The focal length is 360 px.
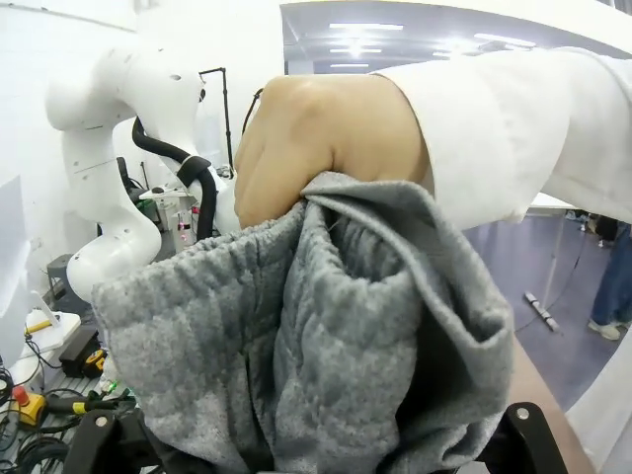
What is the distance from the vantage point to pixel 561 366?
64.00 inches

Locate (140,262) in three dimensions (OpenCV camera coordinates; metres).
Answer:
(-0.360, 0.033, 0.675)

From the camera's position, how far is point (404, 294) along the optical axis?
0.231ft

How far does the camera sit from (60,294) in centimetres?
250.5

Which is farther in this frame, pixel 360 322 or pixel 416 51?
pixel 416 51

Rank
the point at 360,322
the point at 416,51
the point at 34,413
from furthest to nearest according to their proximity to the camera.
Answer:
1. the point at 416,51
2. the point at 34,413
3. the point at 360,322

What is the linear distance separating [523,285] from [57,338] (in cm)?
289.8

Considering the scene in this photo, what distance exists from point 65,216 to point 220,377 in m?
3.600

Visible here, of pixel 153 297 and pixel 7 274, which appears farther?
pixel 7 274

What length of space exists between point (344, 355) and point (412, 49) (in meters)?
5.585

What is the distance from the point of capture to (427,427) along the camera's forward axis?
75mm

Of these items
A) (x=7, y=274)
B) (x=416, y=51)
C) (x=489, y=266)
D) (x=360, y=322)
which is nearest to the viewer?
(x=360, y=322)

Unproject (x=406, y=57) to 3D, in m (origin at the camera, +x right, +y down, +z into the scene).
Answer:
(1.325, -2.775, 4.656)

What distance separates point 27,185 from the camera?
2273 millimetres

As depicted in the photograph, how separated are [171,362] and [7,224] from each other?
1.037m

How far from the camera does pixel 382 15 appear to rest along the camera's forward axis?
371.6 centimetres

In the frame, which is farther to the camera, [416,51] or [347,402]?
[416,51]

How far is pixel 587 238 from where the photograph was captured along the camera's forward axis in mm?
3223

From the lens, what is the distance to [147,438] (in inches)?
3.22

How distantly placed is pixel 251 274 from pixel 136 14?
4.470 meters

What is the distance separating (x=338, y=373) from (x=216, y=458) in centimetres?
4.2

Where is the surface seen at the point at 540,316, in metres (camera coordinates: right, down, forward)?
(1.534, 0.480, 2.083)

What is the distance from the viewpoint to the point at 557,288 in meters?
2.377
